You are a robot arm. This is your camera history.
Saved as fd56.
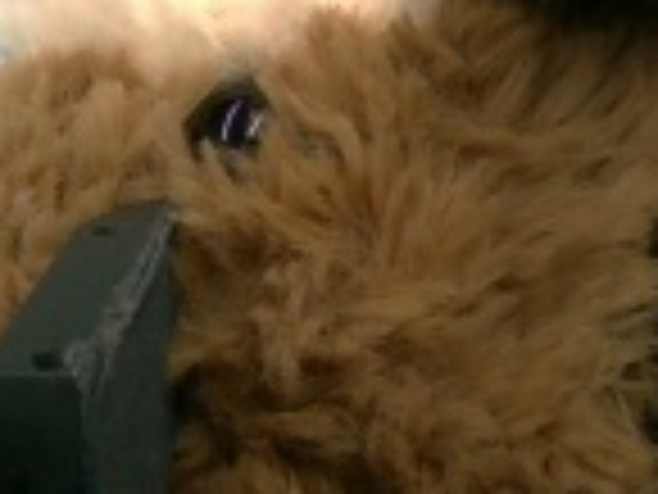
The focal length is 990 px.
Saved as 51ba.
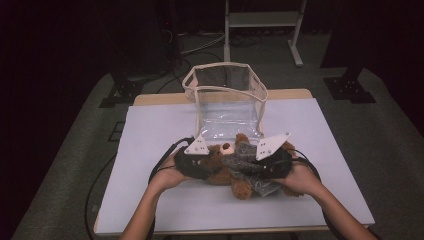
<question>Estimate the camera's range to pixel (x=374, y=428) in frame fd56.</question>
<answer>8.6cm.</answer>
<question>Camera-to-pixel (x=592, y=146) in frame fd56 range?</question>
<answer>9.6cm.</answer>
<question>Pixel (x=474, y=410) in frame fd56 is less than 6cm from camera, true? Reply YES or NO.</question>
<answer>NO.</answer>
